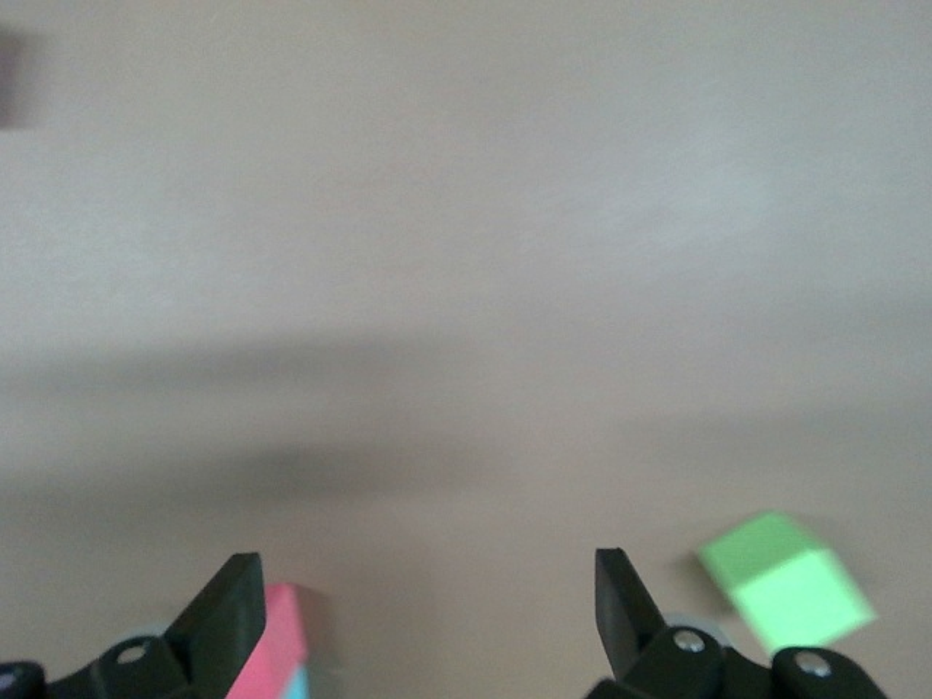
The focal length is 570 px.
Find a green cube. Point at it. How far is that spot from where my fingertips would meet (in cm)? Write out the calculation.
Where the fingertips would meet: pixel (432, 556), depth: about 16.4 cm
Green cube: pixel (788, 586), depth: about 34.9 cm
Forward = object depth - fingertip depth = 34.9 - 16.4 = 18.5 cm
Right of the fingertips: about 21.0 cm
Down from the fingertips: about 8.7 cm
Straight-line distance = sqrt(forward^2 + right^2 + down^2) = sqrt(18.5^2 + 21.0^2 + 8.7^2) = 29.3 cm
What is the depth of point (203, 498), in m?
0.417
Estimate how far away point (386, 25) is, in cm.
36.6
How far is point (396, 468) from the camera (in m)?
0.408
